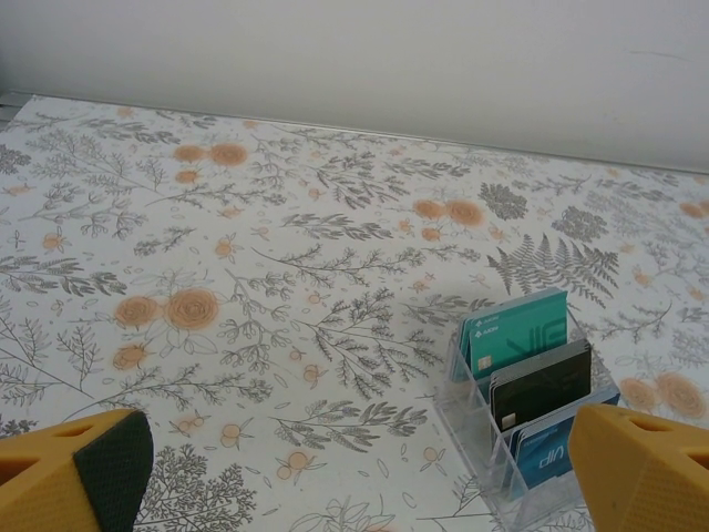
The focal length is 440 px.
- which nearer the surface at (273, 386) vs the surface at (704, 272): the surface at (273, 386)
- less depth (the surface at (517, 55) vs the surface at (72, 180)): the surface at (72, 180)
- proximity winner the surface at (606, 422) vs the surface at (479, 210): the surface at (606, 422)
- viewer distance to the surface at (606, 368): 36.8 centimeters
- the surface at (606, 368) to the surface at (704, 272) straight line: 21.6 centimeters
- dist the surface at (72, 180) to the surface at (517, 55): 52.0 centimeters
